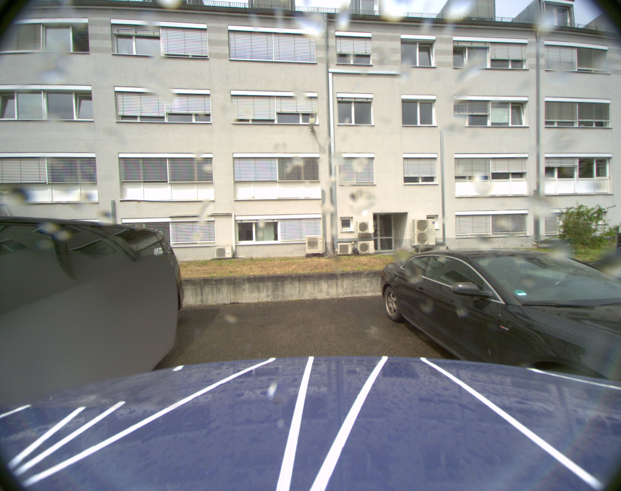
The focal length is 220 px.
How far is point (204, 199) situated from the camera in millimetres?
10656

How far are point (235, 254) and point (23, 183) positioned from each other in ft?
32.6

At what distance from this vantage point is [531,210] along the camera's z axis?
39.4ft

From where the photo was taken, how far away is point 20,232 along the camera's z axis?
8686mm

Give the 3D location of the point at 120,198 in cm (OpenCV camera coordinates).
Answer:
(-904, -232, 1030)

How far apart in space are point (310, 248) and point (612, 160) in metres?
17.9

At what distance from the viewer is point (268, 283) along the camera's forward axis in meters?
5.46

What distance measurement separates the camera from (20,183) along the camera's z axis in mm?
9902

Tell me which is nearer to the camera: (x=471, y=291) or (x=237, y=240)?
(x=471, y=291)

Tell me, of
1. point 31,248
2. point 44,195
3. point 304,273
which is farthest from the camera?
point 44,195

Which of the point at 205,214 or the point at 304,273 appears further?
the point at 205,214

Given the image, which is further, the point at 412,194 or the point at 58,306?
the point at 412,194

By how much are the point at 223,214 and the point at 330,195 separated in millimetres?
5365

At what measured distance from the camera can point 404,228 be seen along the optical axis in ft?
38.8

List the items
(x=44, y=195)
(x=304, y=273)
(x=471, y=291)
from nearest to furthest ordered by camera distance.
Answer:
(x=471, y=291), (x=304, y=273), (x=44, y=195)

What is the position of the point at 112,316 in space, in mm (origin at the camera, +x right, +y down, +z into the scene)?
(-2447, 837, 2686)

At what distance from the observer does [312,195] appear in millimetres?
11101

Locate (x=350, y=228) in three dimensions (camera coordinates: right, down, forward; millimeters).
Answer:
(2003, -1010, 11362)

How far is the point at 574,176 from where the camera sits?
1234 centimetres

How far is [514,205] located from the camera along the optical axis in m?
11.9

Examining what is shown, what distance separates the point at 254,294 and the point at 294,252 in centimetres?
565

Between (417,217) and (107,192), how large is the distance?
15.1 m

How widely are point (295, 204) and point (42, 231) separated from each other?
11.7 meters
